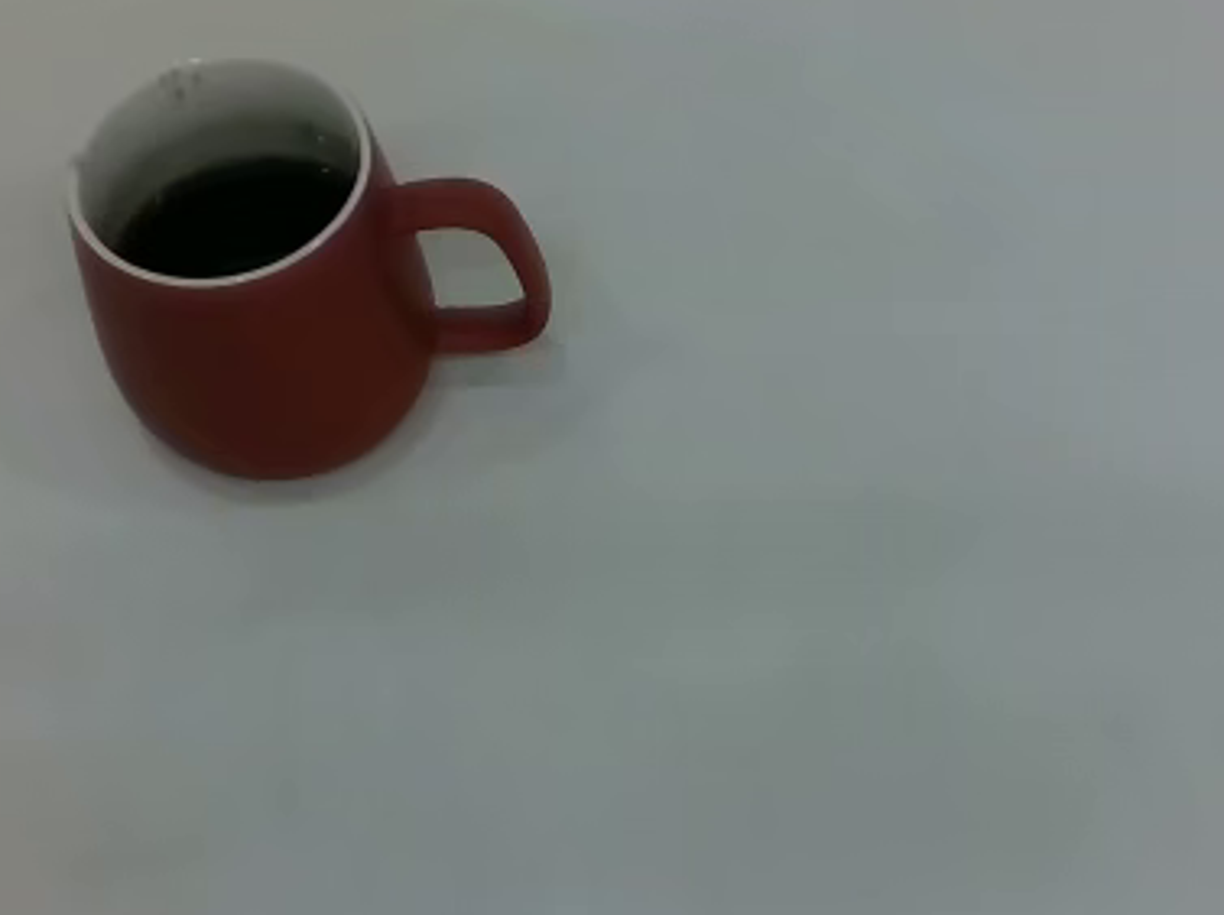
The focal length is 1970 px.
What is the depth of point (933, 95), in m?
0.652
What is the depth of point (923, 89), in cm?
65.4
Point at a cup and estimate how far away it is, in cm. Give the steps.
Location: (261, 339)
Edges: (162, 73), (401, 421)
Span in the image = √((401 − 162)² + (421 − 73)²) = 422 px
Actual span ≈ 11.6 cm
Distance = focal length × actual span / span in the image = 1970 × 11.6 / 422 = 54.2 cm
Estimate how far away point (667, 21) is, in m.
0.669
